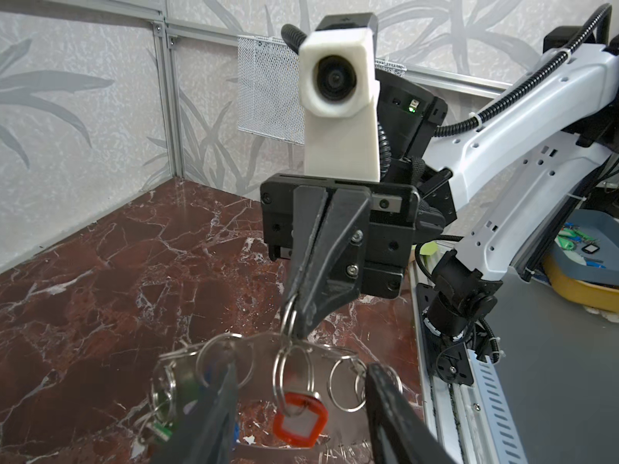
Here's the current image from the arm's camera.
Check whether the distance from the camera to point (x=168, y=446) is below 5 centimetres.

no

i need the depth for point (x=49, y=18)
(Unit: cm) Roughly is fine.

44

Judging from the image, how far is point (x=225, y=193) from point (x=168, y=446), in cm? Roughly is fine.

75

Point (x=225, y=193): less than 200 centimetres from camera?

yes

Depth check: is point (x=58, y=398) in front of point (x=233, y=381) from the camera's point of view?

no

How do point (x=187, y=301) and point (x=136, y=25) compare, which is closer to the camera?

point (x=187, y=301)

